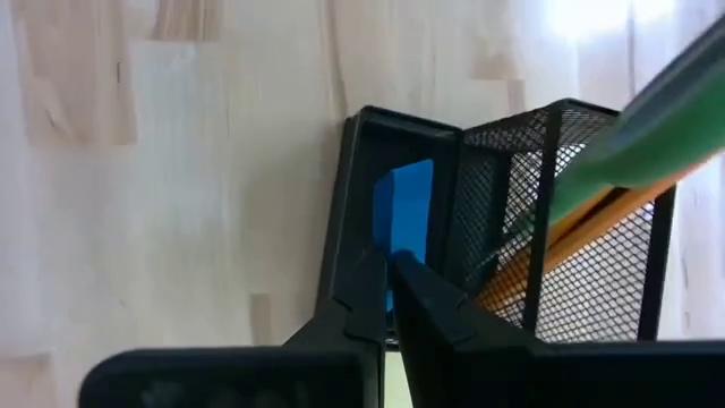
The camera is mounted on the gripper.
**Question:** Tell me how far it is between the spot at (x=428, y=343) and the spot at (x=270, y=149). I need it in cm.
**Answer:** 14.4

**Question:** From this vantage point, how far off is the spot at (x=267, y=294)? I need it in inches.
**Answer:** 7.5

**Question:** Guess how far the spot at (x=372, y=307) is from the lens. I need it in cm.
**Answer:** 7.0

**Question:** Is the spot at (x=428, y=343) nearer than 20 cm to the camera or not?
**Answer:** yes

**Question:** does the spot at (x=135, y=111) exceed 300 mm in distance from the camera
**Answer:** no

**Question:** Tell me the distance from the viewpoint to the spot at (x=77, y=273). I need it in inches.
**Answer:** 6.6

